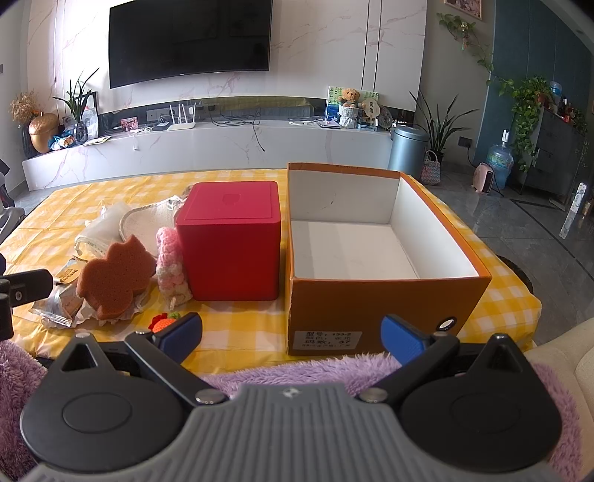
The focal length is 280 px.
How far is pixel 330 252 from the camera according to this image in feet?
1.441

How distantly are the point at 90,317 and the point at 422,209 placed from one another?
1.633 ft

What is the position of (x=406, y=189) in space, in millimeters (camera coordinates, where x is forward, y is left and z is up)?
(437, -192, 104)

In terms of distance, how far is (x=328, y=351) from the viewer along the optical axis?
10.99 inches

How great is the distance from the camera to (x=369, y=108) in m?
1.760

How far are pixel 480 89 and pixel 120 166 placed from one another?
2.969 metres

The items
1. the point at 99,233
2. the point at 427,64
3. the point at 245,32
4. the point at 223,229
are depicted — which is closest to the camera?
the point at 223,229

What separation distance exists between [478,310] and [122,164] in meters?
2.085

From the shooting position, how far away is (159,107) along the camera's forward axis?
1.661 meters

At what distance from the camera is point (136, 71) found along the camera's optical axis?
4.569 feet

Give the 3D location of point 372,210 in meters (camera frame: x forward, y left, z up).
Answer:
(0.500, -0.147, 0.074)

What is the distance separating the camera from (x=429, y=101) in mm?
1797

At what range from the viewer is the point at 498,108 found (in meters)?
1.766

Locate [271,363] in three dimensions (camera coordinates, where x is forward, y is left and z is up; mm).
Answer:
(276, 23, -119)

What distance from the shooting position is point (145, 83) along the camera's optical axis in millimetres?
1527

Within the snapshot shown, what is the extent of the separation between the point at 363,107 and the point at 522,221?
4.788 ft

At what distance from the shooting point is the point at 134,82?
1442mm

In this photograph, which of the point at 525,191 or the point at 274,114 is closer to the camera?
the point at 274,114

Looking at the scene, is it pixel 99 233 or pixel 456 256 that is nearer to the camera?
pixel 456 256

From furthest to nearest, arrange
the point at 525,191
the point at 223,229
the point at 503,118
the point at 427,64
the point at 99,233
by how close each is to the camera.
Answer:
the point at 525,191, the point at 503,118, the point at 427,64, the point at 99,233, the point at 223,229

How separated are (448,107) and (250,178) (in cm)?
207.2

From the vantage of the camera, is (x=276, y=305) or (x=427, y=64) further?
(x=427, y=64)

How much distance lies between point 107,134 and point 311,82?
157.8 cm
